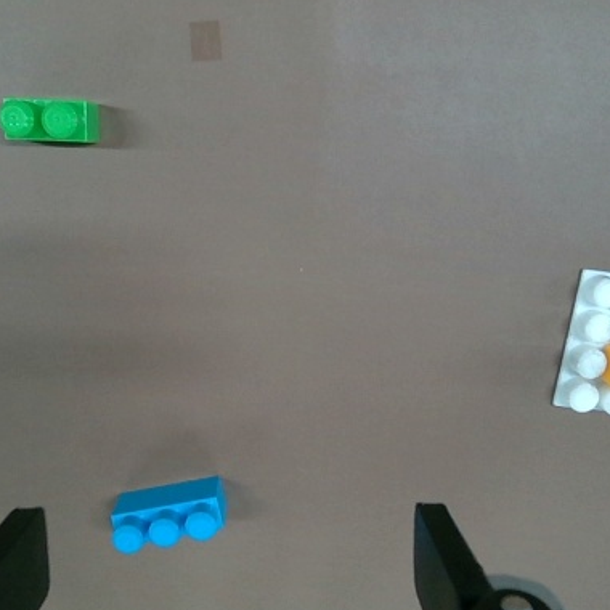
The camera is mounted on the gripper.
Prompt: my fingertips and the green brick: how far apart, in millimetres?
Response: 371

